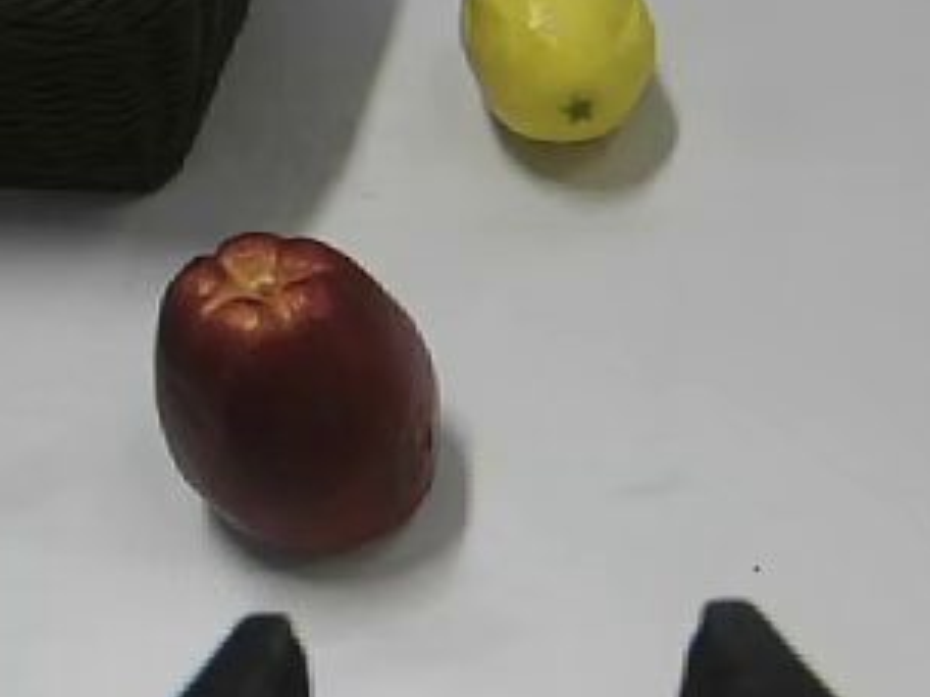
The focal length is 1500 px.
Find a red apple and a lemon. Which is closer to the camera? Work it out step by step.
Red apple: pixel (298, 392), depth ~ 36.0 cm
Lemon: pixel (561, 35), depth ~ 46.8 cm
Comparison: 36.0 < 46.8
Closer: red apple
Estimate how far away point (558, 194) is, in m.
0.49
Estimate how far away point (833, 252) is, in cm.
46.2
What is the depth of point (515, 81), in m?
0.48
